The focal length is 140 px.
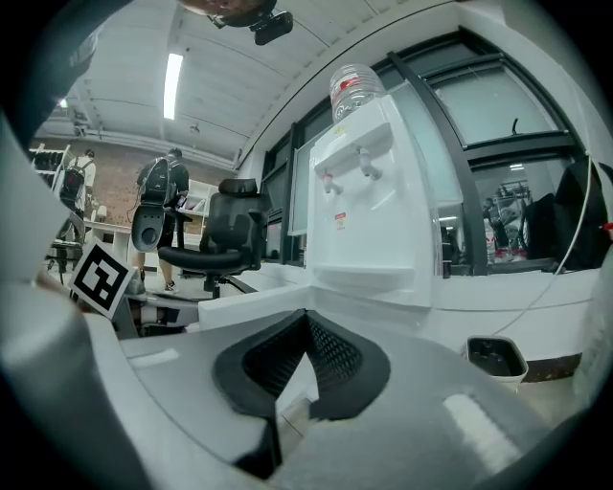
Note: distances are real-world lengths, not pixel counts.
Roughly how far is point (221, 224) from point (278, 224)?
3.715 feet

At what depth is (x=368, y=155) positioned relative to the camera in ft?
0.817

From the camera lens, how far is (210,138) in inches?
89.25

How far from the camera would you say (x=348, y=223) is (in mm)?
327

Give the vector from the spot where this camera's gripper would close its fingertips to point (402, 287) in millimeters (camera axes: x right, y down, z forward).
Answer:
(151, 18, 83)

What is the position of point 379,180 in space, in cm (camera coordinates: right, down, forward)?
(15.1, -12.5, 27.0)

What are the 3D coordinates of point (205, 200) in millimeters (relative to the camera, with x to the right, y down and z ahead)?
(-2039, -805, 2499)

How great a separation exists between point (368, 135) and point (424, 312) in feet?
1.187

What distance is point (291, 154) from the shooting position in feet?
5.947

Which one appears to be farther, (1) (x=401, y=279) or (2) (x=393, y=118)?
(2) (x=393, y=118)

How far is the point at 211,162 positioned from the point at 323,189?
3.454 metres

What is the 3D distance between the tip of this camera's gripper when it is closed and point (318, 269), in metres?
0.222

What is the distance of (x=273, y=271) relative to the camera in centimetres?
126.3

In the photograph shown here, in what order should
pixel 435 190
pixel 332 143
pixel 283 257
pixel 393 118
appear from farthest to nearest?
pixel 283 257, pixel 435 190, pixel 332 143, pixel 393 118

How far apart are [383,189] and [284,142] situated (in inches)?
104.09

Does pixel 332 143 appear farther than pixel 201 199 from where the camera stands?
No

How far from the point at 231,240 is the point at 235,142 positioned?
269.8cm

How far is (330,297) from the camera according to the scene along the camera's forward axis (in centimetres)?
33.9

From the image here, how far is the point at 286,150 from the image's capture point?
2.236 meters

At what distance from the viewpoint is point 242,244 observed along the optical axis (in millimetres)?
1057

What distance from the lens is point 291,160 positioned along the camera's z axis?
1.804m

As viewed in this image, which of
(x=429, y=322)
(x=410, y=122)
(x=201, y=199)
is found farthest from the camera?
(x=201, y=199)

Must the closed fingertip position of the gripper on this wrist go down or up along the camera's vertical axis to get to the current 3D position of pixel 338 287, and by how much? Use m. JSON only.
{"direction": "down", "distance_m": 0.043}

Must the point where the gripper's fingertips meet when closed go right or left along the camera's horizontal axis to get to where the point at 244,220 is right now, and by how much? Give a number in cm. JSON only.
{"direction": "left", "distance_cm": 48.8}

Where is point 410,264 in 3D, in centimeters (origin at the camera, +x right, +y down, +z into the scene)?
(16.6, 3.9, 20.3)

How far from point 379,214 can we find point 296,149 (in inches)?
79.79

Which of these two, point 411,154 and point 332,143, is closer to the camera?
point 411,154
